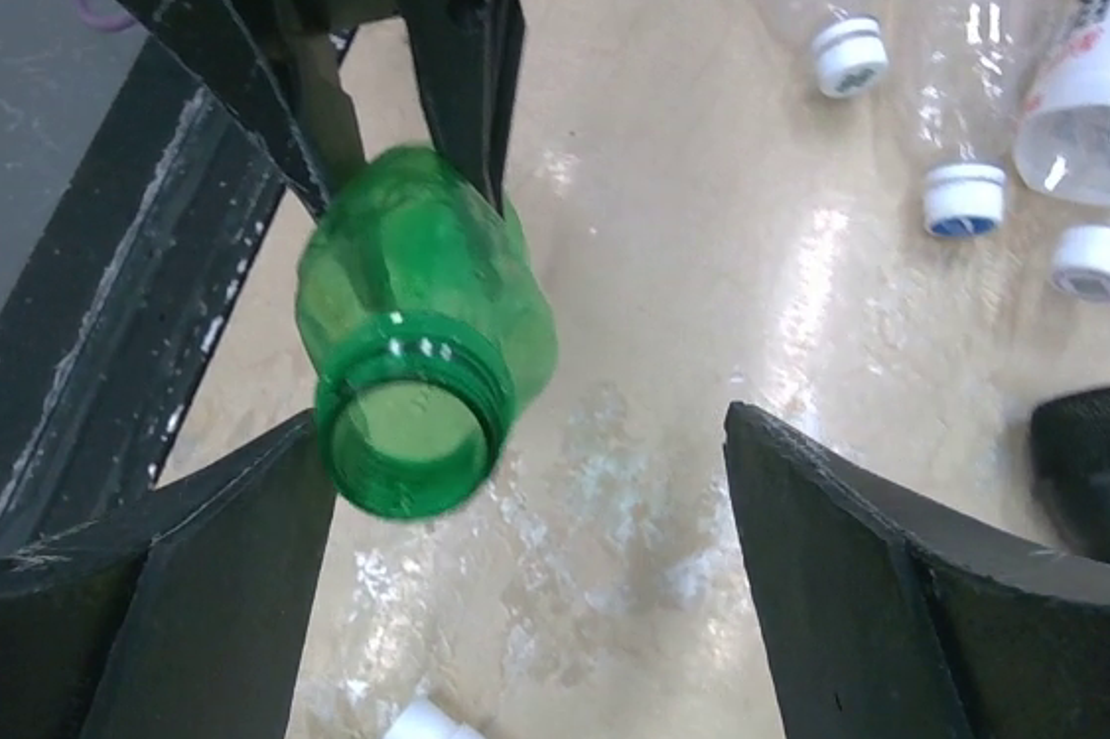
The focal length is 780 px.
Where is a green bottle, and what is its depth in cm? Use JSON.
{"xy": [424, 318], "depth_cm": 12.1}
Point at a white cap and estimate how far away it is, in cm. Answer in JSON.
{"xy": [1099, 261], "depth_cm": 28.2}
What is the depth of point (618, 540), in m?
0.324
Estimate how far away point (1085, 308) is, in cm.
32.9
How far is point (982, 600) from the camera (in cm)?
6.4
